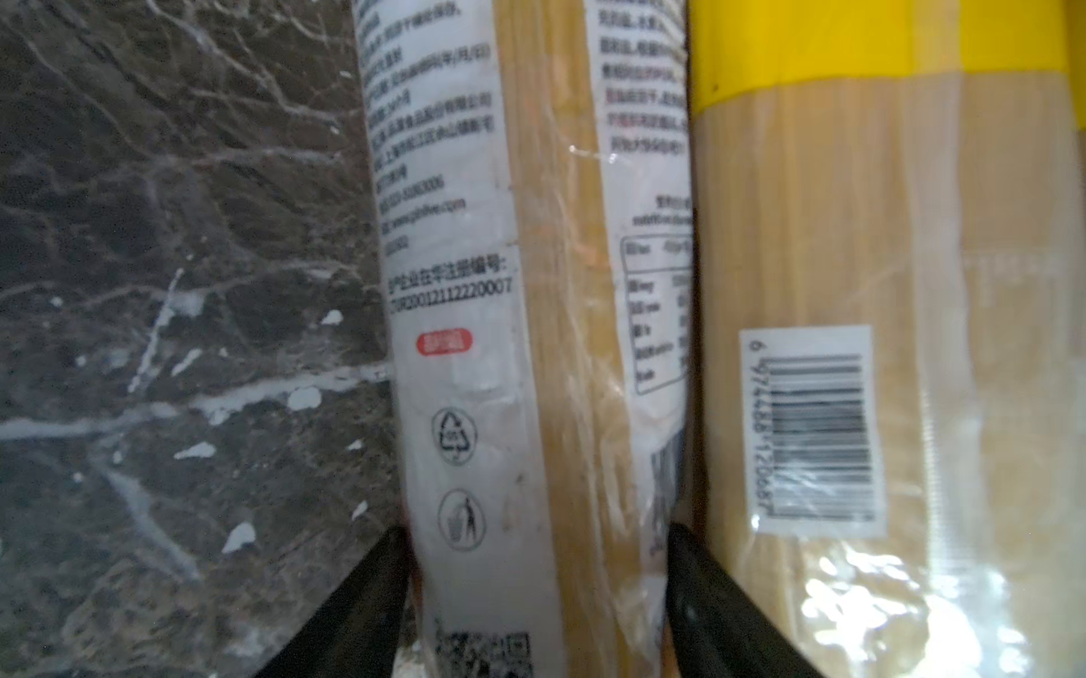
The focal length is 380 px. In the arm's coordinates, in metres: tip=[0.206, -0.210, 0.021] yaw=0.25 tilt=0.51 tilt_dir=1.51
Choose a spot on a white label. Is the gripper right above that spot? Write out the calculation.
White label: pixel (816, 481)
Going straight down, the gripper lands at: (529, 548)
Gap right in the picture: about 0.052 m
Gap up in the picture: about 0.022 m
Picture right, in the arm's axes = (cos(yaw), sin(yaw)) = (cos(0.25), sin(0.25)) = (0.969, 0.247)
Picture up, in the arm's axes = (-sin(yaw), cos(yaw)) = (-0.247, 0.969)
Move = gap right * picture right + gap up * picture up = 0.052 * (0.969, 0.247) + 0.022 * (-0.247, 0.969) = (0.045, 0.034) m
Target = tip + move = (0.206, -0.210) + (0.045, 0.034) = (0.251, -0.176) m
Length of the move = sqrt(0.045^2 + 0.034^2) = 0.056 m
Lined up (within 0.02 m)? 0.056 >= 0.02, so no
